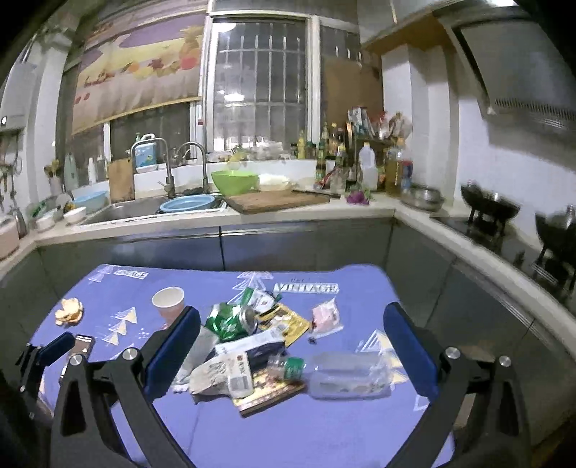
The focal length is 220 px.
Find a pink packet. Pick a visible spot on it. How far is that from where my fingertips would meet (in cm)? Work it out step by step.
Where the fingertips would meet: at (292, 308), depth ≈ 12.9 cm
Pink packet: at (326, 317), depth ≈ 44.2 cm
Ahead = object depth − fingertip depth = 44.2 − 12.9 = 31.3 cm
Right of the fingertips ≈ 7.3 cm
Down from the fingertips ≈ 11.0 cm
Total distance = √(ahead² + right² + down²) = √(31.3² + 7.3² + 11.0²) = 34.0 cm
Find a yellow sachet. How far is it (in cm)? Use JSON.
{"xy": [284, 324], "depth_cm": 46.1}
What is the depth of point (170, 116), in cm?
106.2
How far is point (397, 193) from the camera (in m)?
1.07
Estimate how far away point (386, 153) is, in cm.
107.3
